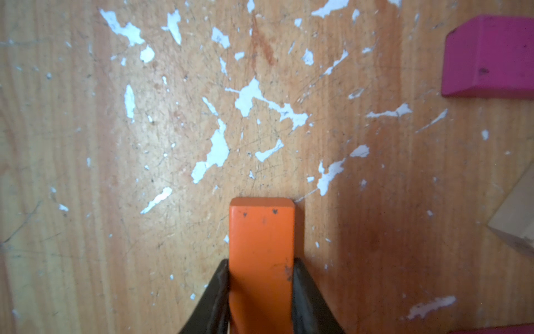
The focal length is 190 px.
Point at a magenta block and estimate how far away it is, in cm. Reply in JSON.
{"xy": [481, 67], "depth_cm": 8.2}
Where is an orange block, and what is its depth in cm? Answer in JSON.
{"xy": [262, 218], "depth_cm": 8.1}
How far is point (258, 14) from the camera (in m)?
0.09
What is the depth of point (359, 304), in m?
0.10
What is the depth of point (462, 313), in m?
0.11
